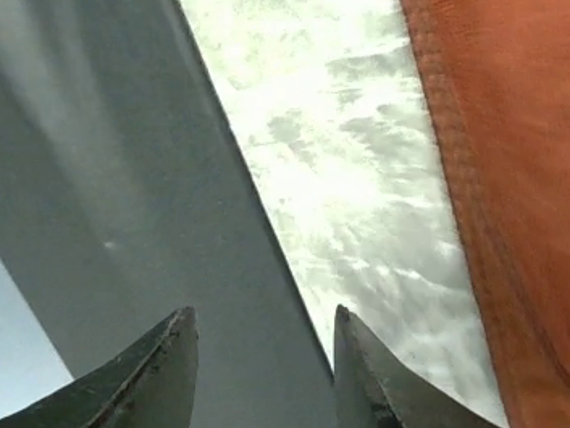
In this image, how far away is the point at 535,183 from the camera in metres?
0.167

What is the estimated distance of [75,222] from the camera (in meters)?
0.230

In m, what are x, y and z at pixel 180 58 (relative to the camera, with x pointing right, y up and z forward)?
(-0.031, 0.046, 0.190)

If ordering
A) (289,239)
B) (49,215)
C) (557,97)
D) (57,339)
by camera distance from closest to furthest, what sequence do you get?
(557,97) < (289,239) < (49,215) < (57,339)

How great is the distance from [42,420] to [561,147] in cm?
13.6

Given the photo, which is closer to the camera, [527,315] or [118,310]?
[527,315]

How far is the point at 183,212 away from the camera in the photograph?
213 mm

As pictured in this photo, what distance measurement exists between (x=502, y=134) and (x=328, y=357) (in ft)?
0.322

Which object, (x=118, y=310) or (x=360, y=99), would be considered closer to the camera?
(x=360, y=99)

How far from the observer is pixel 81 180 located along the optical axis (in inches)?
8.68

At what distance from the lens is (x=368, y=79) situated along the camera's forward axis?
0.567ft

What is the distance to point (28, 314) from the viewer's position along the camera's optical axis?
263mm

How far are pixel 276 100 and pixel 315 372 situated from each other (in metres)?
0.098

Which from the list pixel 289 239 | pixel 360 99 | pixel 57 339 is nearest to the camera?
pixel 360 99

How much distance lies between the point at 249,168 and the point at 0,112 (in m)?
0.092

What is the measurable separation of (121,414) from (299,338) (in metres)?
0.139

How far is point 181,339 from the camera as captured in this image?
0.127 meters

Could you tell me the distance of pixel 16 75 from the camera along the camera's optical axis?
211mm

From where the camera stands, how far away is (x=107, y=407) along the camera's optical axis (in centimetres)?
8.6

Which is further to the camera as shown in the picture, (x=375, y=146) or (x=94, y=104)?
(x=94, y=104)

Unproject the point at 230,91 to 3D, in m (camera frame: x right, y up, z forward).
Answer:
(-0.016, 0.036, 0.190)

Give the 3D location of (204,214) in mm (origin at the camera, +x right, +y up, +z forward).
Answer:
(-27, 0, 211)
